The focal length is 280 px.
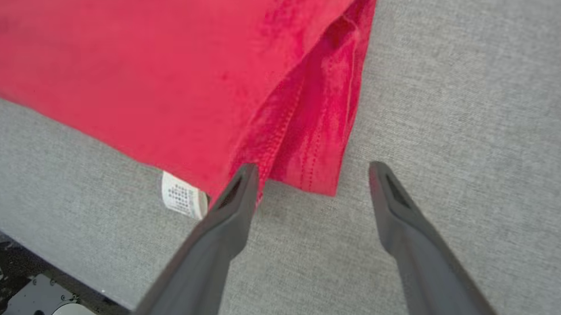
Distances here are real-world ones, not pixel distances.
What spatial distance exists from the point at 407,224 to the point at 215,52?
124 mm

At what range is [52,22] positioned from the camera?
177 millimetres

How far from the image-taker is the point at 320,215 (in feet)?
0.485

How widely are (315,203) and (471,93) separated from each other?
98 millimetres

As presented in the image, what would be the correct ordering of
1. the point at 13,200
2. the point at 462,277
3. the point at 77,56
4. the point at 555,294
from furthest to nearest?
the point at 13,200 > the point at 77,56 > the point at 555,294 > the point at 462,277

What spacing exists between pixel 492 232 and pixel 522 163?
36 mm

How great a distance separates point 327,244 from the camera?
14.6 cm

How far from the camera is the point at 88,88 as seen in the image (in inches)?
6.78

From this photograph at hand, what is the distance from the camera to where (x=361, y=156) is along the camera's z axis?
0.475 ft

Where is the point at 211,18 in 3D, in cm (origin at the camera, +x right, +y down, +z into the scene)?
(-3.6, -7.3, 14.8)

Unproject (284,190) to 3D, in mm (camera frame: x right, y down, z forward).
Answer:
(3, 18, 153)

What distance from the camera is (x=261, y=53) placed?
141 millimetres

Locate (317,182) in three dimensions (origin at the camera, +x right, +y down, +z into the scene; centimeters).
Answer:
(1.9, 1.2, 14.0)

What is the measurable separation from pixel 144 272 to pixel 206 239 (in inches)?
4.87

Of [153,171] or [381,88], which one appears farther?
[153,171]

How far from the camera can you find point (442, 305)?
6.0cm

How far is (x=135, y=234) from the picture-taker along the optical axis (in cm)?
17.7

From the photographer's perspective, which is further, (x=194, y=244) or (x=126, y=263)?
(x=126, y=263)

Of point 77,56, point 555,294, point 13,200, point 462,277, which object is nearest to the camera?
point 462,277

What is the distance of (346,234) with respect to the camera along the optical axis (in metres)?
0.144

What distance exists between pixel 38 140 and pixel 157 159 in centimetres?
10.5

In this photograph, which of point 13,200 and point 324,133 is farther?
point 13,200

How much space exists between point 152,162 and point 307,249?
0.097 m
